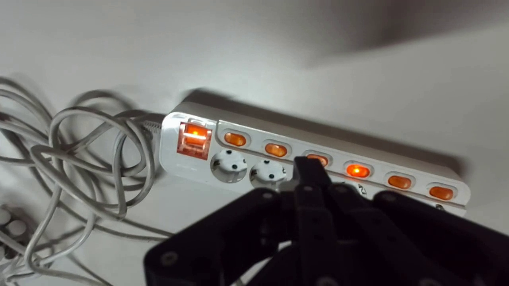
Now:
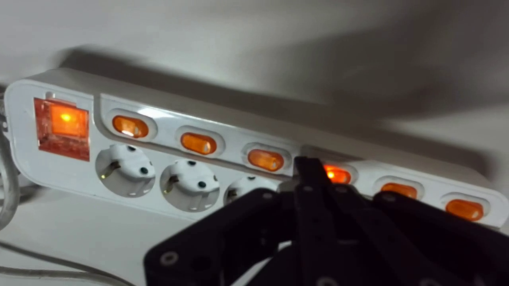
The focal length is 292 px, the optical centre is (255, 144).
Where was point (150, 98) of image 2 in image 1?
[248, 122]
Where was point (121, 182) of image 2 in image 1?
[221, 173]
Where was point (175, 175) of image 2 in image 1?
[255, 170]
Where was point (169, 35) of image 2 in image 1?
[256, 82]
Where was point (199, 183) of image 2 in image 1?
[270, 175]
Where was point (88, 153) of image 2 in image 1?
[207, 155]
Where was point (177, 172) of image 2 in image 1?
[257, 168]
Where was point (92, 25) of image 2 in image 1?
[209, 76]
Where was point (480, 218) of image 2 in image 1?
[451, 198]
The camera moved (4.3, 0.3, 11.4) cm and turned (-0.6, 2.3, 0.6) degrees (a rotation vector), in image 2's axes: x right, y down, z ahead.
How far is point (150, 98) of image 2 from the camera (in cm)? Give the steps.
Same point in image 1: (248, 122)
Lens distortion: small
With the camera's turn undone = (248, 122) rotated by (0.6, -2.3, -0.6) degrees = (236, 119)
Disparity in x = 236 - 150 = 86 px
Pixels from centre = 236 - 255 = -19 px
Depth = (focal length * move right - pixels from centre * move ahead) / disparity = (292 * 4.3 - (-19) * 11.4) / 86 = (1255.6 - (-216.6)) / 86 = 1472.2 / 86 = 17.1 cm
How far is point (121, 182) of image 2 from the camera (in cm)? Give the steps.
Same point in image 1: (221, 173)
Lens distortion: small
With the camera's turn undone = (221, 173) rotated by (0.6, -2.3, -0.6) degrees = (209, 170)
Disparity in x = 209 - 121 = 88 px
Pixels from centre = 209 - 255 = -46 px
Depth = (focal length * move right - pixels from centre * move ahead) / disparity = (292 * 4.3 - (-46) * 11.4) / 88 = (1255.6 - (-524.4)) / 88 = 1780 / 88 = 20.2 cm
